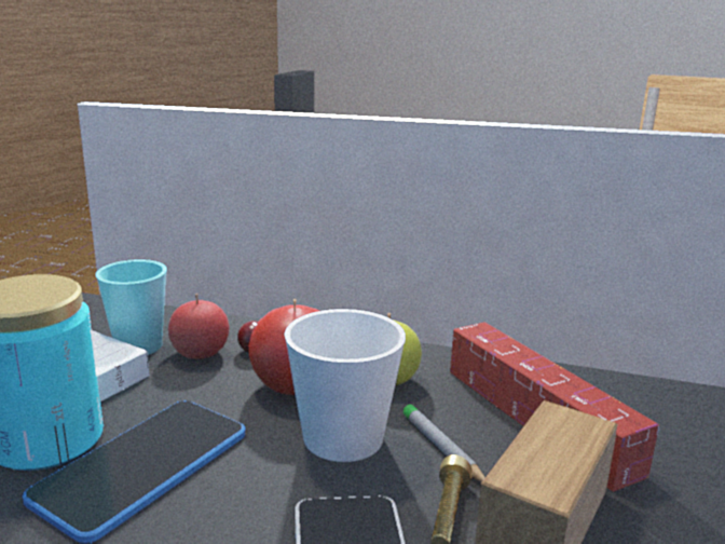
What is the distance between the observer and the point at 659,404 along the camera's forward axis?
24.59 inches

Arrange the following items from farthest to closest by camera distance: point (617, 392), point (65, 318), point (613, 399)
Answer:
point (617, 392) > point (613, 399) > point (65, 318)

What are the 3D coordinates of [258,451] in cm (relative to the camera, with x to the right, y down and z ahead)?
(-8.2, 14.1, 53.4)

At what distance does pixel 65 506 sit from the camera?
17.84 inches

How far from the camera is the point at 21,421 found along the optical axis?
0.479 m

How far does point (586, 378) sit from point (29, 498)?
0.491 metres

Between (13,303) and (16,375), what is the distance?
50mm

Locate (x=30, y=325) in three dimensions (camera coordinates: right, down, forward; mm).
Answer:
(-230, 37, 462)

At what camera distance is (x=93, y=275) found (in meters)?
2.704

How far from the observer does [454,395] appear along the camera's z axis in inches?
24.64

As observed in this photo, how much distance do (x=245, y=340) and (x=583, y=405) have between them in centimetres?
31.9

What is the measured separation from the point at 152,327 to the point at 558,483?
1.377ft

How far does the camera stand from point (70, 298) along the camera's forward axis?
48.5cm

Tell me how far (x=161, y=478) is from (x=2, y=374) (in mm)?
134

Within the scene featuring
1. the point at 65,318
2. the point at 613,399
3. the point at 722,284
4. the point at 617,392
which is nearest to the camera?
the point at 65,318

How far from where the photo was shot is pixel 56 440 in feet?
1.621

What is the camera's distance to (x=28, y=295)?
0.487m

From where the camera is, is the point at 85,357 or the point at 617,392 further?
the point at 617,392

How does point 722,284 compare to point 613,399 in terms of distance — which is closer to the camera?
point 613,399

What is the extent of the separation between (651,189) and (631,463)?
0.553 meters

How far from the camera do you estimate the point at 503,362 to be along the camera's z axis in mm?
592

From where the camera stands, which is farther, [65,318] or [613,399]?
[613,399]

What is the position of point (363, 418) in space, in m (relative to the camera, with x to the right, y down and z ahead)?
(0.000, 0.109, 0.510)
